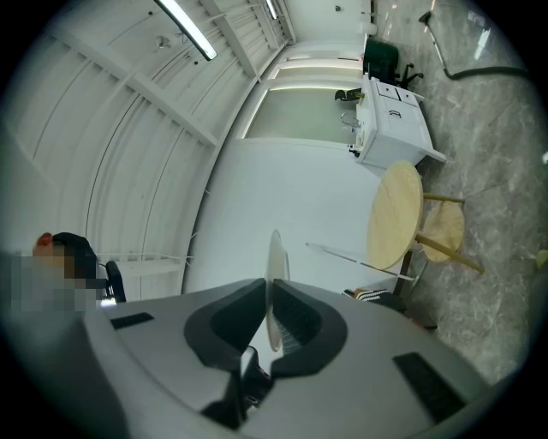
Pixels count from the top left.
distance from camera to point x=241, y=266? (Unit: cm) A rough figure will do. Answer in a sentence.
=> The distance from the camera to point x=241, y=266 is 140 cm.
Please tell me the depth of point x=214, y=138 as seen from the camera. (Unit: cm) A rough figure will do. Answer in a sentence.
=> In this image, the depth of point x=214, y=138 is roughly 155 cm.
How much distance separates the camera from point x=209, y=153? (Unit: cm) A rough figure will do. Answer in a sentence.
=> In camera coordinates, point x=209, y=153 has a depth of 163 cm.
Distance of point x=301, y=165 from the lens? (Unit: cm) A rough figure will do. Answer in a sentence.
=> From where the picture was taken, point x=301, y=165 is about 137 cm away.
